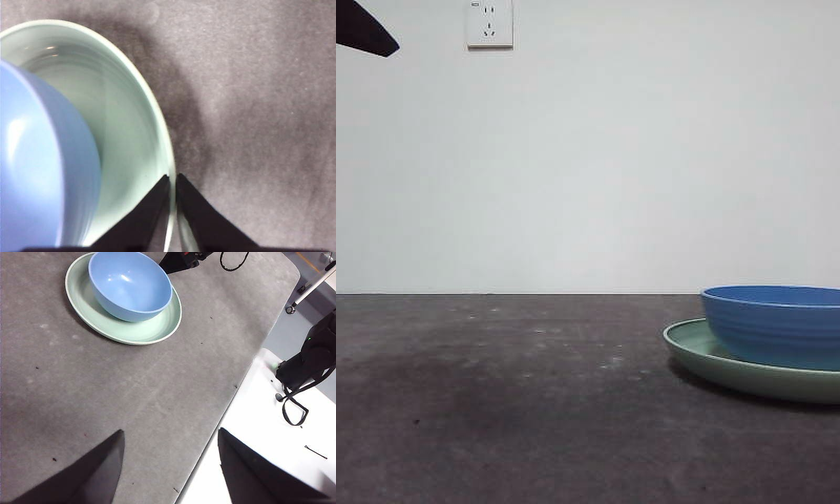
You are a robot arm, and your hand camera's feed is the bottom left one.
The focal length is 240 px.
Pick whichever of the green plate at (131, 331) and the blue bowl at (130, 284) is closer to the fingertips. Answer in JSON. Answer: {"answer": "green plate"}
